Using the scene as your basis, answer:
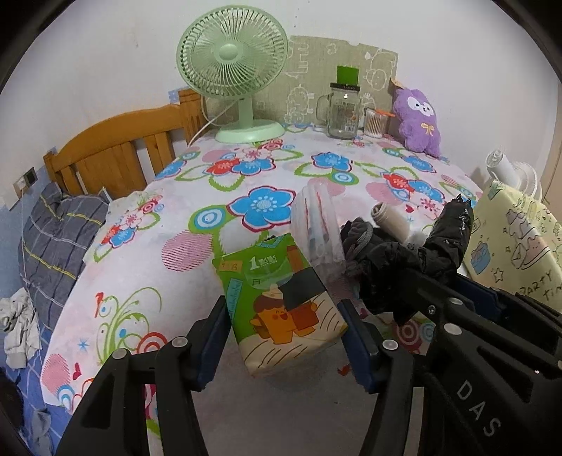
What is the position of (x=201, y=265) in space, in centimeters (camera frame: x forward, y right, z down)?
(19.0, -7.6, 1.9)

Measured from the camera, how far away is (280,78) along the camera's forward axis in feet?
1.537

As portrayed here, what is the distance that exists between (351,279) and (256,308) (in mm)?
105

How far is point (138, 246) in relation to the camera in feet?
0.679

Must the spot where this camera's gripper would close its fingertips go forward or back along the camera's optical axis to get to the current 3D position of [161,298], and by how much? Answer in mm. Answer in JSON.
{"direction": "forward", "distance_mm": 32}

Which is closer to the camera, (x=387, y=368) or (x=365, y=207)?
(x=387, y=368)

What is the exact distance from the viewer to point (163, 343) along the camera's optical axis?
0.441 feet

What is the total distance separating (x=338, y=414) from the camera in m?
0.102

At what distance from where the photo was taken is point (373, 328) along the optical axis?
0.086 meters

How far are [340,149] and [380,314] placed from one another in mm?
358

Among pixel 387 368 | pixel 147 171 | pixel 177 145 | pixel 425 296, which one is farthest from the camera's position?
pixel 147 171

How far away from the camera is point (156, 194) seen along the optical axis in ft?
0.940

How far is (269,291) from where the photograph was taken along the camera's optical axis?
0.107m

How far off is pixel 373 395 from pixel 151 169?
2.753 ft

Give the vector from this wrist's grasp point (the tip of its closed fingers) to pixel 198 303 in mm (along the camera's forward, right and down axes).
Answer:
(31, -69, 13)

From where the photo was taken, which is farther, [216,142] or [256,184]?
[216,142]

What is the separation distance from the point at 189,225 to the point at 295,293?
17.6cm

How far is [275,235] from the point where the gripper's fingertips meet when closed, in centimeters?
9.8

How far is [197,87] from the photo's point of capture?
0.322m

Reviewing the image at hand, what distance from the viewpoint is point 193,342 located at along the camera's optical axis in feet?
0.248

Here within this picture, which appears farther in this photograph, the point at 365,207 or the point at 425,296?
the point at 365,207

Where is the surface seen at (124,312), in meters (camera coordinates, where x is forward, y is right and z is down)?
(0.149, -0.143, 0.060)

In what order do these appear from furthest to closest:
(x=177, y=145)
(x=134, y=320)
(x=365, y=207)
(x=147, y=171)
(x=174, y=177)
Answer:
(x=147, y=171), (x=177, y=145), (x=174, y=177), (x=365, y=207), (x=134, y=320)

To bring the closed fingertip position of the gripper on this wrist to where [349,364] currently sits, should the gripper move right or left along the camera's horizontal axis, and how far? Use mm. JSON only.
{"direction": "right", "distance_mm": 45}

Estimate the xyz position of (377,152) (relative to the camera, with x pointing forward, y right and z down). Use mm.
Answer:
(409, 205, -203)

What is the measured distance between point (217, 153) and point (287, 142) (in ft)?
0.491

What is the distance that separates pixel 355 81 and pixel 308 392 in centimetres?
55.2
